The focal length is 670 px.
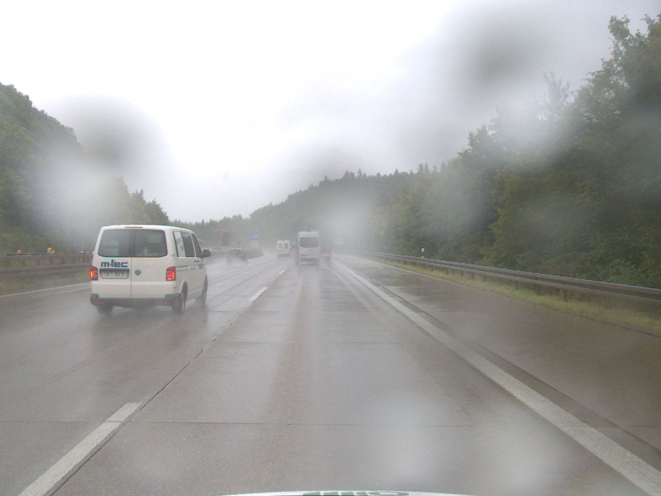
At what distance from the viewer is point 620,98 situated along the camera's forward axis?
21899mm

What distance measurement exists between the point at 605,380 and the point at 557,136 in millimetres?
23276

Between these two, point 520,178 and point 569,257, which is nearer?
point 569,257

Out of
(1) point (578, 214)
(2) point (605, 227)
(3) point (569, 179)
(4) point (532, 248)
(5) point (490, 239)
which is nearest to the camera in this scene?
(2) point (605, 227)

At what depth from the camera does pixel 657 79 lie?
19378 millimetres

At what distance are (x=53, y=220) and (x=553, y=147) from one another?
71.0 feet

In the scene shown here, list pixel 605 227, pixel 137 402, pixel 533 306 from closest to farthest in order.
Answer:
pixel 137 402 < pixel 533 306 < pixel 605 227

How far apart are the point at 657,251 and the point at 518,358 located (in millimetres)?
14334

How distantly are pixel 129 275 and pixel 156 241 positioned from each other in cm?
79

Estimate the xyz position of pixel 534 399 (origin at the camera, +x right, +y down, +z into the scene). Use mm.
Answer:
(2021, 1436, 6650)

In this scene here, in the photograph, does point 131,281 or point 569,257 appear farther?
point 569,257

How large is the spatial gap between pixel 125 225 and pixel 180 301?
2071 mm

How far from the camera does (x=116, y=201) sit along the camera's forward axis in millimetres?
12647

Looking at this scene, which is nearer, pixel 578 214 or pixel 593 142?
pixel 593 142

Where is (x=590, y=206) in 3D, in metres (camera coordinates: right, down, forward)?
(9.77, -1.50, 25.23)

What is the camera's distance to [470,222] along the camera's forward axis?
45658 millimetres

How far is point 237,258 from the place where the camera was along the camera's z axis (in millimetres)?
59964

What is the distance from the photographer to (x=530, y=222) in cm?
3394

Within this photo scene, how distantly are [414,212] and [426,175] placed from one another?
12.3 ft

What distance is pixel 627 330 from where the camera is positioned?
1285cm

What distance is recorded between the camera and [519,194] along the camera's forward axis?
33.7 meters

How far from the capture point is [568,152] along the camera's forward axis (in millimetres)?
27837

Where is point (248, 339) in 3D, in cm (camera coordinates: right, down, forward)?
(-132, 141, 1074)
